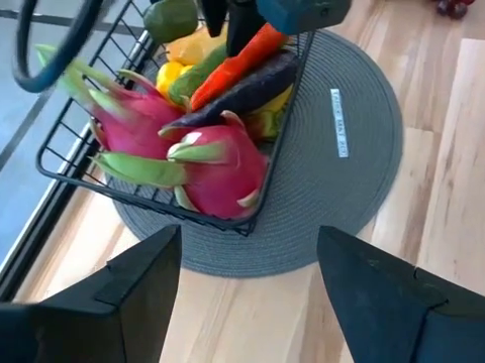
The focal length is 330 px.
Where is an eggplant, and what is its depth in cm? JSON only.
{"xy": [268, 81], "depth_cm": 32.6}
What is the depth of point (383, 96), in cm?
38.3
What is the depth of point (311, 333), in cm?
30.4
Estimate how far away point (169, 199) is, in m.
0.39
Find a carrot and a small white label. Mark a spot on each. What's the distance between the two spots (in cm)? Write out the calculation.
Carrot: pixel (268, 40), depth ~ 33.1 cm
Small white label: pixel (337, 110), depth ~ 38.9 cm
Offset across the image ~ 10.7 cm
Depth offset = 38.9 - 33.1 = 5.8 cm
Distance = sqrt(offset across the image**2 + depth offset**2) = sqrt(10.7**2 + 5.8**2) = 12.2 cm
